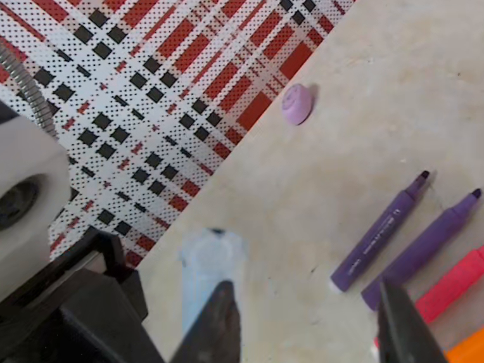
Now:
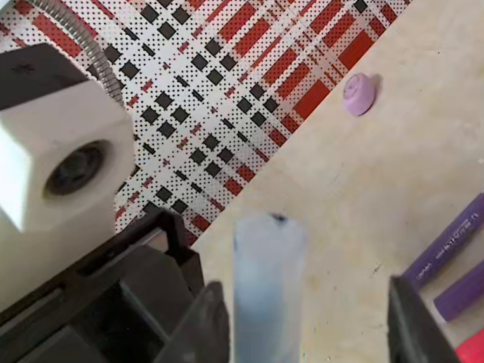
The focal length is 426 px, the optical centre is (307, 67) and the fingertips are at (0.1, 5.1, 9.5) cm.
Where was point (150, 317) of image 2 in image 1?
[95, 338]
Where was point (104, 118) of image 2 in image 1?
[39, 152]
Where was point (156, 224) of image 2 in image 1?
[91, 247]
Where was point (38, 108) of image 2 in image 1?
out of view
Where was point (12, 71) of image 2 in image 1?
out of view
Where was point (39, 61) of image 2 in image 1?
out of view
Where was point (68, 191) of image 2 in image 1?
[4, 226]
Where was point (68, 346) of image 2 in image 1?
out of view
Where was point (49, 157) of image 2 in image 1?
out of view
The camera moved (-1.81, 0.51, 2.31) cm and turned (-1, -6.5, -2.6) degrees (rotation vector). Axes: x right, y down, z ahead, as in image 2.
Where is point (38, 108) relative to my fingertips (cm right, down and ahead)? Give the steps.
Match in image 1: out of view, so can't triangulate
Depth by eye ≈ 12.0 cm
Right of the camera = (x - centre x) · depth / focal length = (38 - 307) · 12.0 / 426 = -7.6 cm
Down from the camera = (y - centre y) · depth / focal length = (108 - 67) · 12.0 / 426 = 1.2 cm
Offset = (right, down, depth) - fingertips = (-7.6, 1.2, 12.0) - (0.1, 5.1, 9.5) = (-7.7, -3.9, 2.5) cm
Would the fingertips close on that exact spot? no
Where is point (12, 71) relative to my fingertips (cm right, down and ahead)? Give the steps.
Match in image 1: out of view, so can't triangulate
Depth by eye ≈ 12.7 cm
Right of the camera = (x - centre x) · depth / focal length = (12 - 307) · 12.7 / 426 = -8.8 cm
Down from the camera = (y - centre y) · depth / focal length = (71 - 67) · 12.7 / 426 = 0.1 cm
Offset = (right, down, depth) - fingertips = (-8.8, 0.1, 12.7) - (0.1, 5.1, 9.5) = (-8.9, -5.0, 3.2) cm
Would the fingertips close on that exact spot? no
